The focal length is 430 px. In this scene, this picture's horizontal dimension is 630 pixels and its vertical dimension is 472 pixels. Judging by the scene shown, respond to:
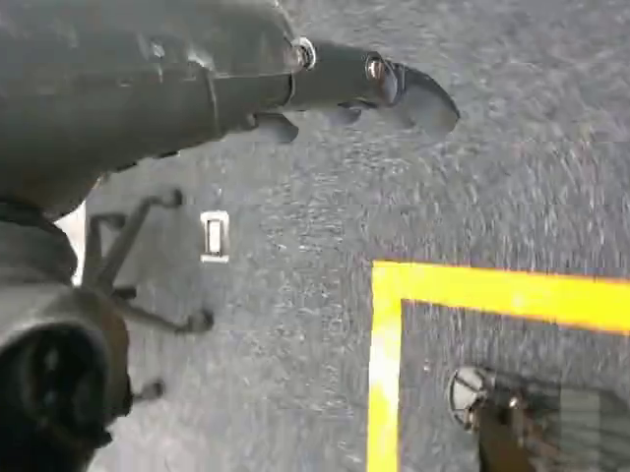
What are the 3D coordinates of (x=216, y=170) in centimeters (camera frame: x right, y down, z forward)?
(-21.1, -14.1, 94.1)

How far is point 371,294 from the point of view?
667 millimetres

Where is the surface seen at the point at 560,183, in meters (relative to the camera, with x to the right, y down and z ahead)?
(0.287, -0.061, 0.479)

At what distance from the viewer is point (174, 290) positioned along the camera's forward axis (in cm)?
106.2

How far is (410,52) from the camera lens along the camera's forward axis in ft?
2.005

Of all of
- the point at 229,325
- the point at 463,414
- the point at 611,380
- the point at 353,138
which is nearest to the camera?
the point at 611,380

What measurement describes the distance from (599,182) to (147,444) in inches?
46.23

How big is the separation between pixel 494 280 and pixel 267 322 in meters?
0.461

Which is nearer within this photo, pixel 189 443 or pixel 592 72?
pixel 592 72

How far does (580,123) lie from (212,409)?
2.962 ft

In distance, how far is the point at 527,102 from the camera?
50.4 centimetres

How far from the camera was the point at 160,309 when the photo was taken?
1107 mm

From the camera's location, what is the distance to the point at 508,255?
520 mm

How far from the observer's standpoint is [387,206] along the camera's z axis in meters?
0.641

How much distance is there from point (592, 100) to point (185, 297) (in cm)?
89.4

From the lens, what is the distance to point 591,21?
0.456 m

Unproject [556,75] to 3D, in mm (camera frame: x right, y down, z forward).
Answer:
(284, -189, 481)

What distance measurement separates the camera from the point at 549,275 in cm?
48.8

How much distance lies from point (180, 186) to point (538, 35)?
803mm

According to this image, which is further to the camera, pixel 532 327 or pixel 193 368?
pixel 193 368

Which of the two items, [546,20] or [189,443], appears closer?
[546,20]

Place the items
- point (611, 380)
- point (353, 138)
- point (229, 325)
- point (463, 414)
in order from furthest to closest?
point (229, 325) → point (353, 138) → point (463, 414) → point (611, 380)

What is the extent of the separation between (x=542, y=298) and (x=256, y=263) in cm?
53.4
